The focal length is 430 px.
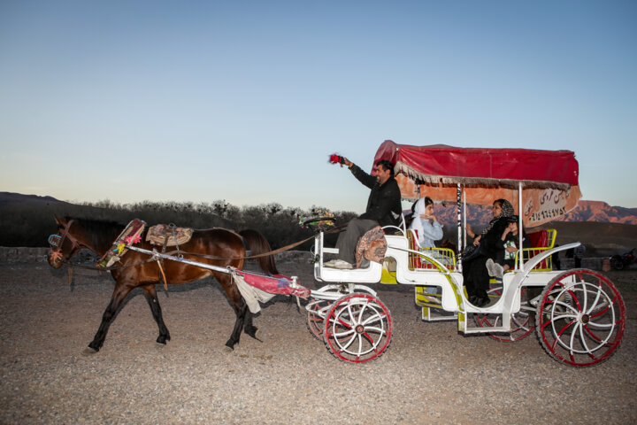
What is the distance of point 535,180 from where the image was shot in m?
5.48

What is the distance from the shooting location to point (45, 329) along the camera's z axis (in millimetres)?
6734

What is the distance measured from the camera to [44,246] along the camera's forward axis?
18.2 metres

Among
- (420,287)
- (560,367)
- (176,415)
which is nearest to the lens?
(176,415)

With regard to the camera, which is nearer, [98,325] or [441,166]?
[441,166]

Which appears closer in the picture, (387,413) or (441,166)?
(387,413)

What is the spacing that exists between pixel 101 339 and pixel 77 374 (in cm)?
84

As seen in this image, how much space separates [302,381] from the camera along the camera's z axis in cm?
467

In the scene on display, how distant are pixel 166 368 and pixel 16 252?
14.5 m

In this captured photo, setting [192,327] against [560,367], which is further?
[192,327]

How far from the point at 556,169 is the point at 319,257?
10.7ft

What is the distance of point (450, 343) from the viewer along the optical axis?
21.1 feet

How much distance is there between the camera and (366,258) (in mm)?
5230

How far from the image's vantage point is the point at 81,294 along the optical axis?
408 inches

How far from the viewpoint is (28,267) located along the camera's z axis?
14.4 meters

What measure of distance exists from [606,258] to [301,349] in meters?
20.8

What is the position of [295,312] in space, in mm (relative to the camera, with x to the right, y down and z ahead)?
(-471, 2077, 8945)

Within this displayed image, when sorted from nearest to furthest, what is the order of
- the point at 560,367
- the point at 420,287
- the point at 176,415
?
the point at 176,415, the point at 560,367, the point at 420,287

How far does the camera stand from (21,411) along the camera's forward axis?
377 cm

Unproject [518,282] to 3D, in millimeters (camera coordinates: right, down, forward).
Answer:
(2551, 884, 5457)

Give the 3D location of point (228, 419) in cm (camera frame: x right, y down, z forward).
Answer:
(-77, 177, 367)

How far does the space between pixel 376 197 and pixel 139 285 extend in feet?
11.4

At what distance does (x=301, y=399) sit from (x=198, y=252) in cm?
269
